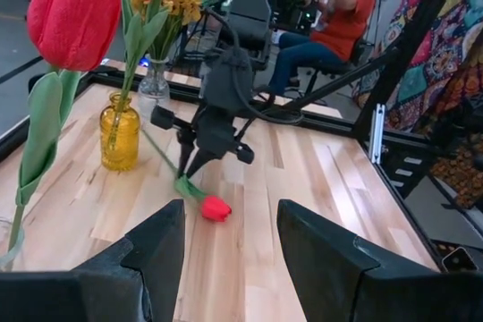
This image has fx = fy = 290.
Prompt: Considering only the red tulip seen at x=72, y=25 and the green leaf seen at x=39, y=151, is the green leaf seen at x=39, y=151 in the foreground or the background?
Response: The background

Prompt: If a photographer sorted just the green leaf seen at x=39, y=151 and the red tulip seen at x=72, y=25 into near and far layers, would the red tulip seen at x=72, y=25 go in the foreground or the background?
Response: The foreground

